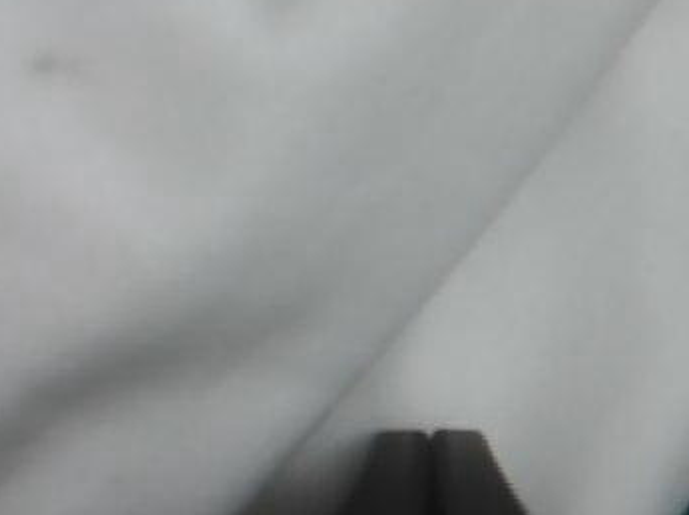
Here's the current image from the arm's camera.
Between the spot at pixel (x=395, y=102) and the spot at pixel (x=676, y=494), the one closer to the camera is the spot at pixel (x=395, y=102).
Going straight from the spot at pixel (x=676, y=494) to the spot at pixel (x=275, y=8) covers 0.088 meters.
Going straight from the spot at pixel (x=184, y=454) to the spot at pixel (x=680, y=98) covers 0.085 meters.
